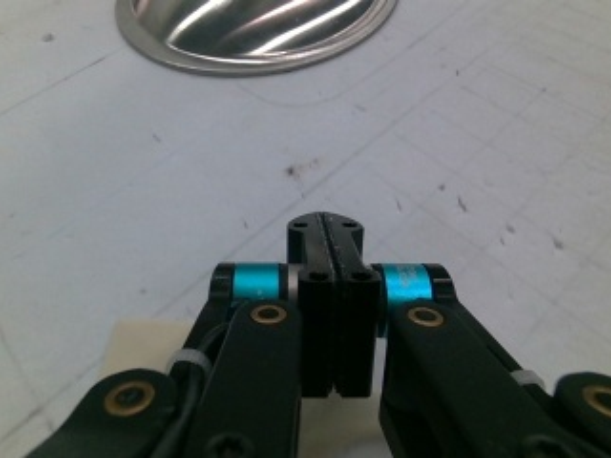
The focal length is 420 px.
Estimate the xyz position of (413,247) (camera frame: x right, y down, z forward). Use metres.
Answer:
(0.034, 0.006, 0.134)

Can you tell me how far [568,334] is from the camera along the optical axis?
0.119 meters

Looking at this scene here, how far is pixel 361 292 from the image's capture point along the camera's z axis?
0.073 m

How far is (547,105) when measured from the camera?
0.547ft

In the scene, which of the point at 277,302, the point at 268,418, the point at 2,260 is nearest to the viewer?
the point at 268,418

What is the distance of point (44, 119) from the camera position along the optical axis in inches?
6.69

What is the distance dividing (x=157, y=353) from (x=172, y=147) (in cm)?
8.1

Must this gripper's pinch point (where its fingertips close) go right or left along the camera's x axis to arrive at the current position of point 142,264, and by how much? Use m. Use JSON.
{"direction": "left", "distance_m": 0.056}

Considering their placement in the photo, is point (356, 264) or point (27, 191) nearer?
point (356, 264)

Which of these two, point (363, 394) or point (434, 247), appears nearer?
point (363, 394)

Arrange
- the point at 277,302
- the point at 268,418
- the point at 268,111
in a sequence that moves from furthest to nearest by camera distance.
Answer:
1. the point at 268,111
2. the point at 277,302
3. the point at 268,418

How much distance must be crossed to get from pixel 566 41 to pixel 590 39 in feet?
0.035

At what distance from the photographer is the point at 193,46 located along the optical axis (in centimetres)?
18.8

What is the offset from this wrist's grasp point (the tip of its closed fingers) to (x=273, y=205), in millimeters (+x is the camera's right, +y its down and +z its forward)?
(-14, -16, 30)

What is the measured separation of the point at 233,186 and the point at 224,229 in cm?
1.9

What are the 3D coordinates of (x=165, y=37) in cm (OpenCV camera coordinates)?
(-6.7, -9.1, 19.1)

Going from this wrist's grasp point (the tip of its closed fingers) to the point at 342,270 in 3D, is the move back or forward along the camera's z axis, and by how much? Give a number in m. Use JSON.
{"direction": "back", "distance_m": 0.038}

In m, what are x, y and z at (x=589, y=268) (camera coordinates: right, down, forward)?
(0.085, 0.012, 0.129)

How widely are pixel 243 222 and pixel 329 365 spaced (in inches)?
2.89

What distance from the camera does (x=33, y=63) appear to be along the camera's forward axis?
0.191m

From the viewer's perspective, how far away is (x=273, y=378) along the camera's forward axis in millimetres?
53

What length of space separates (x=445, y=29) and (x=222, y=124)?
11.5 cm

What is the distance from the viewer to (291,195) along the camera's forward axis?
146 mm

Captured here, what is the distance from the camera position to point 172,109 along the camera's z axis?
17.1 centimetres

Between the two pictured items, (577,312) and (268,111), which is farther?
(268,111)

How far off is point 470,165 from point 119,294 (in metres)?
0.128

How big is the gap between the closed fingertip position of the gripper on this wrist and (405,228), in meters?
0.039
